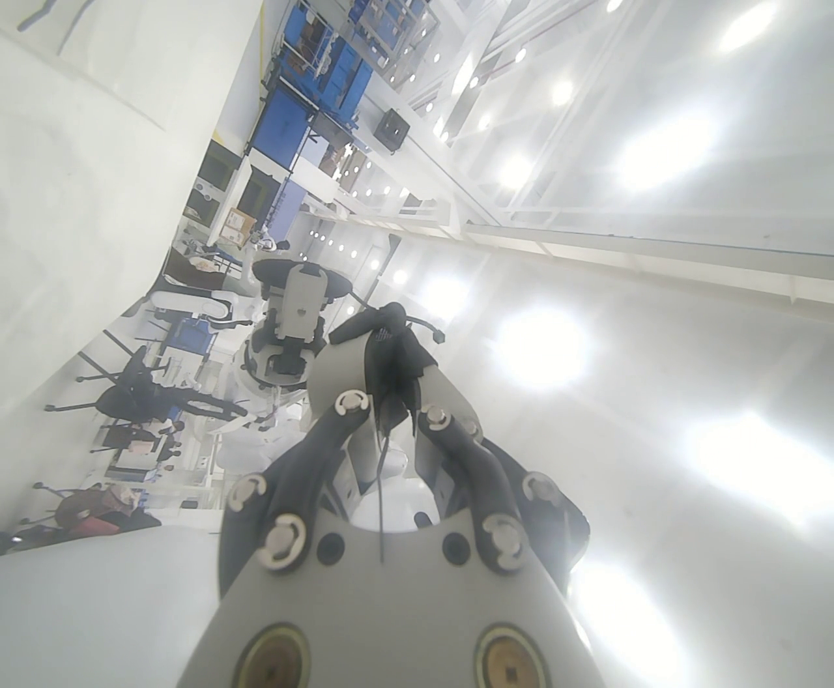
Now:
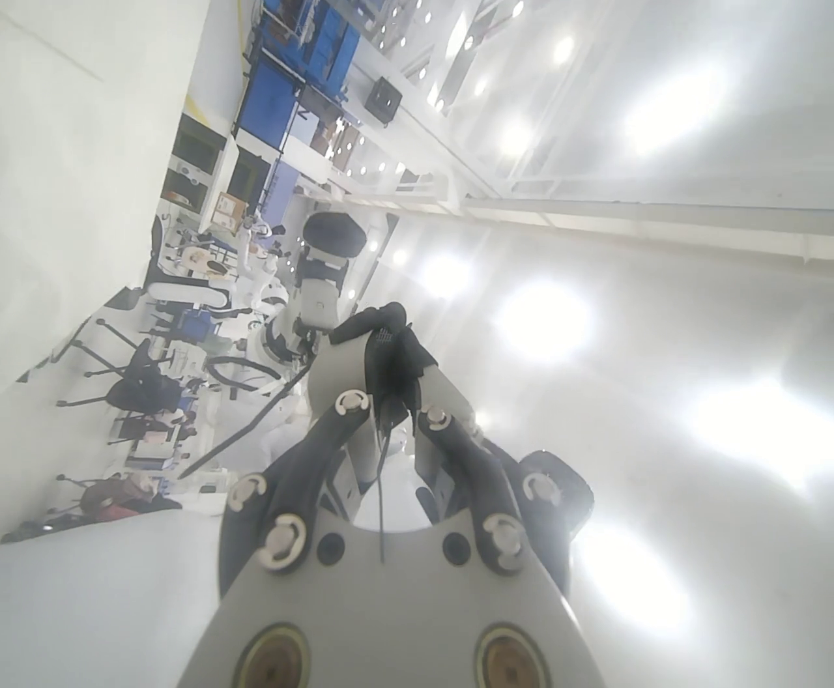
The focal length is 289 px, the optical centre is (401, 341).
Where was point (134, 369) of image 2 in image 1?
[127, 375]
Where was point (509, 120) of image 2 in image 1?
[510, 154]
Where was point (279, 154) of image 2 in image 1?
[288, 173]
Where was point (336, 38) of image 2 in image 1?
[350, 71]
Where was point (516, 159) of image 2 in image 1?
[516, 190]
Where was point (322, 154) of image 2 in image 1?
[329, 175]
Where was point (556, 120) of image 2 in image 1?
[554, 156]
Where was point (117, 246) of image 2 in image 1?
[139, 261]
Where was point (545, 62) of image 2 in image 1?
[545, 102]
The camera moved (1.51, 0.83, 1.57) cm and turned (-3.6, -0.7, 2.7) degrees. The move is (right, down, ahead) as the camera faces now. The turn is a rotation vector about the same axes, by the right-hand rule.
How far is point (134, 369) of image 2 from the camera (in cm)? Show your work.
In image 1: (127, 375)
Lens distortion: small
Without the rotation = (127, 375) rotated by (3.6, 0.7, -2.7) degrees = (137, 369)
Parallax in x = 137 - 134 = 3 px, too small to triangulate
Depth by eye ~ 271.4 cm
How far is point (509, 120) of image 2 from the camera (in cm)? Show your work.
In image 1: (510, 154)
Lens distortion: small
Without the rotation = (510, 154) rotated by (3.6, 0.7, -2.7) degrees = (509, 121)
Parallax in y = 121 - 120 = 1 px, too small to triangulate
Depth by eye ~ 469.0 cm
